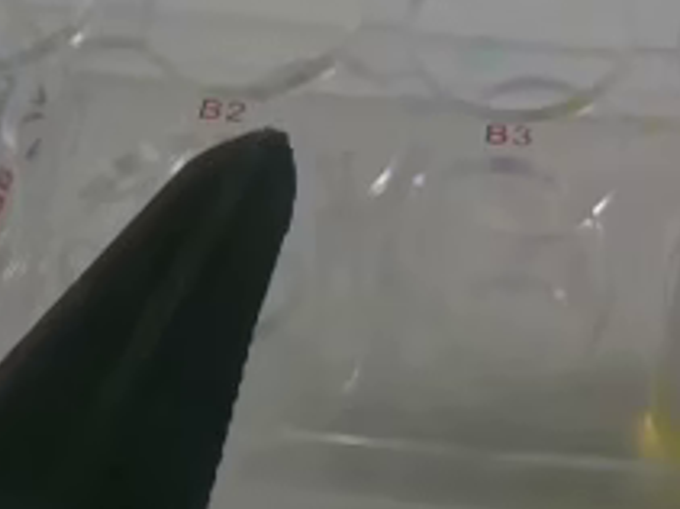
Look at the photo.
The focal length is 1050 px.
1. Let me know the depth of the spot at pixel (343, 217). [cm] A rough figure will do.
Around 20 centimeters.
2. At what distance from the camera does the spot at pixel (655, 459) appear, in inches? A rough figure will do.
Around 7 inches.
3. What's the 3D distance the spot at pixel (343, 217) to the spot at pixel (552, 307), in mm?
Around 43 millimeters.
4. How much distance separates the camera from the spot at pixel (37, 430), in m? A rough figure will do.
Around 0.09 meters.
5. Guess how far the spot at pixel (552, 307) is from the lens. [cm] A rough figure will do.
Around 19 centimeters.
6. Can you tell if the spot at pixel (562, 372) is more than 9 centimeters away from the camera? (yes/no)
Yes.
